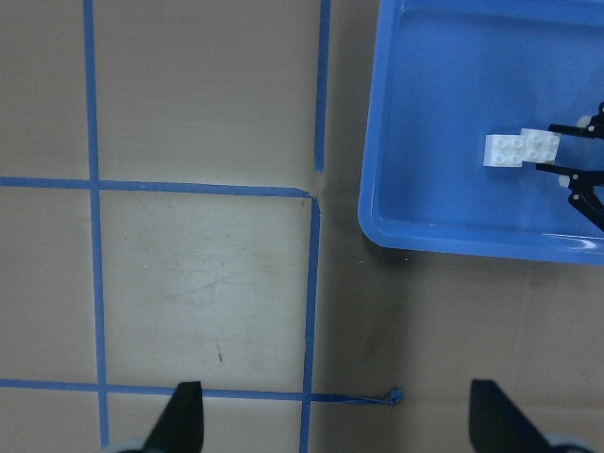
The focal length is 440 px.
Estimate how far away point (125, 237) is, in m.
0.483
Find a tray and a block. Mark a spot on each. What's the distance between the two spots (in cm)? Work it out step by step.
Tray: at (466, 70), depth: about 44.7 cm
Block: at (504, 150), depth: about 44.1 cm
Offset across the image: about 9.1 cm
Depth offset = 44.7 - 44.1 = 0.6 cm
Total distance = sqrt(offset across the image^2 + depth offset^2) = sqrt(9.1^2 + 0.6^2) = 9.1 cm
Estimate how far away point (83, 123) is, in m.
0.463
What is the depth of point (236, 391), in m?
0.513
